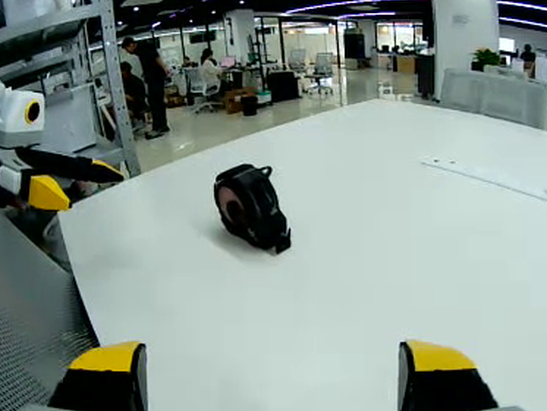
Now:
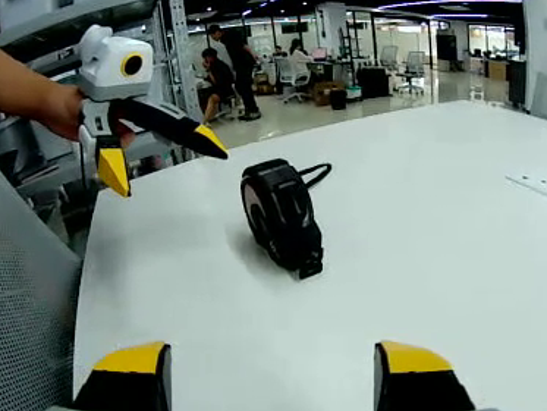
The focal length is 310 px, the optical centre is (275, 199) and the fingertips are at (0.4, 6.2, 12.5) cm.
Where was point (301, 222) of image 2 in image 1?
[270, 211]
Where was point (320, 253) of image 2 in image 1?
[288, 233]
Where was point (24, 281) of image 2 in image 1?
[22, 292]
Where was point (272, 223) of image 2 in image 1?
[249, 214]
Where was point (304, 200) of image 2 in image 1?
[272, 193]
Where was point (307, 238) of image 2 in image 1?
[275, 223]
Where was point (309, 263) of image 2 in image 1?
[281, 241]
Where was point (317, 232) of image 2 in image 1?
[282, 217]
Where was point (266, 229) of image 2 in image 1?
[242, 220]
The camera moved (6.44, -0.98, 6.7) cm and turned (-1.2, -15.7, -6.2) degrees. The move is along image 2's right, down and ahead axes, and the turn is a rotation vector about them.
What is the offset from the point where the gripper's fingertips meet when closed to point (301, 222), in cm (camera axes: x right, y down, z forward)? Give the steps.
Match in image 1: (270, 211)
Lens distortion: small
With the camera's turn undone = (270, 211) rotated by (1.2, 15.7, 6.2) degrees = (356, 209)
Parallax in x = 356 − 301 = 55 px
Pixels from centre = 356 − 275 = 81 px
Depth = (focal length × move right − pixels from centre × move ahead) ÷ parallax = (310 × 6.44 − 81 × 6.7) ÷ 55 = (1996.4 − 542.7) ÷ 55 = 1453.7 ÷ 55 = 26.4 cm
Right of the camera = (x − centre x) × depth ÷ focal length = (301 − 275) × 26.4 ÷ 310 = 2.2 cm
Down from the camera = (y − centre y) × depth ÷ focal length = (222 − 199) × 26.4 ÷ 310 = 2.0 cm
From the fingertips = (right, down, depth) − fingertips = (2.2, 2.0, 26.4) − (0.4, 6.2, 12.5) = (1.8, -4.2, 13.9) cm
Between the fingers? no
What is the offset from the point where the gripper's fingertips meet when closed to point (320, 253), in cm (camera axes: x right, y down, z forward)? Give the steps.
Match in image 1: (288, 233)
Lens distortion: small
With the camera's turn undone = (288, 233) rotated by (1.2, 15.7, 6.2) degrees = (372, 234)
Parallax in x = 372 − 320 = 52 px
Pixels from centre = 372 − 275 = 97 px
Depth = (focal length × move right − pixels from centre × move ahead) ÷ parallax = (310 × 6.44 − 97 × 6.7) ÷ 52 = (1996.4 − 649.9) ÷ 52 = 1346.5 ÷ 52 = 25.9 cm
Right of the camera = (x − centre x) × depth ÷ focal length = (320 − 275) × 25.9 ÷ 310 = 3.8 cm
Down from the camera = (y − centre y) × depth ÷ focal length = (253 − 199) × 25.9 ÷ 310 = 4.5 cm
From the fingertips = (right, down, depth) − fingertips = (3.8, 4.5, 25.9) − (0.4, 6.2, 12.5) = (3.4, -1.7, 13.4) cm
Between the fingers? no
